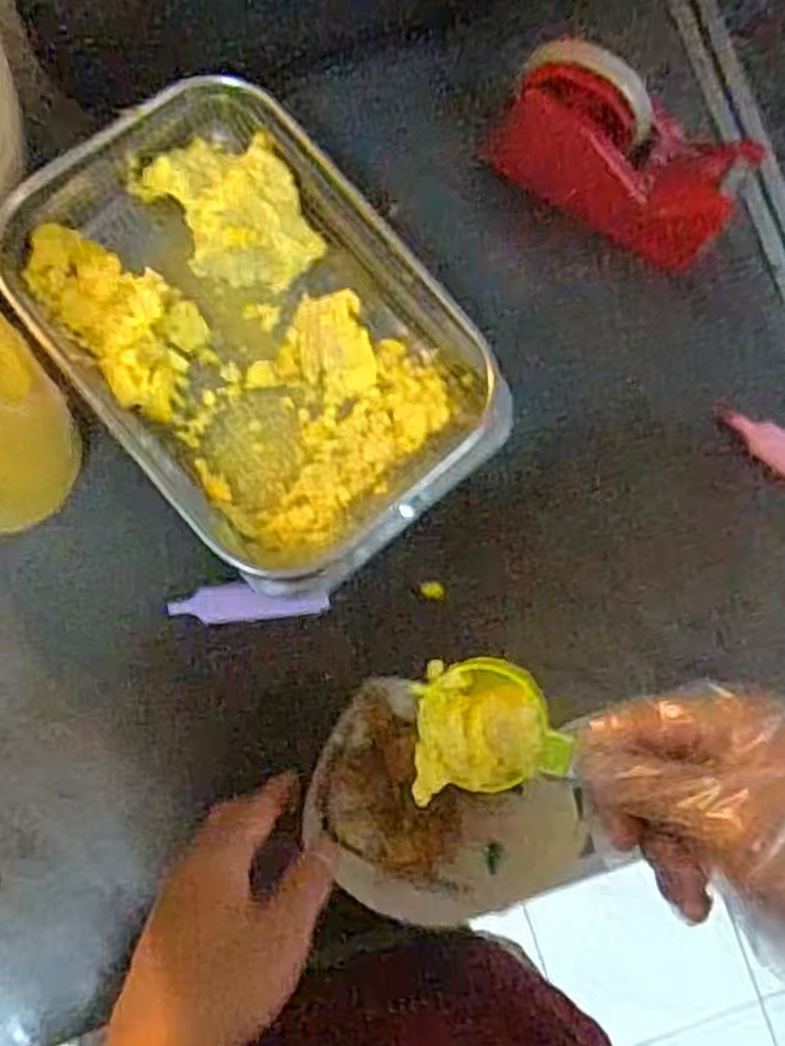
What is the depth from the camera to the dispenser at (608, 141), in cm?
56.3
